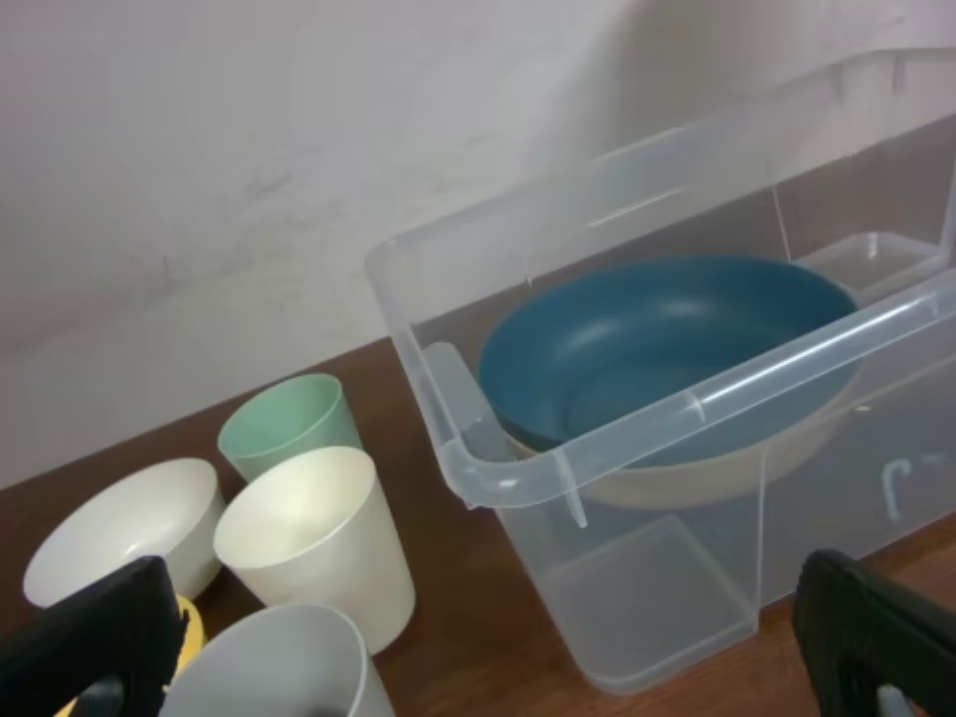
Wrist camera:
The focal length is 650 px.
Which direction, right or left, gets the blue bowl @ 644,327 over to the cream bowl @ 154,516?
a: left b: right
a
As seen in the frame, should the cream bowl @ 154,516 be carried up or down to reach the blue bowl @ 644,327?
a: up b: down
a
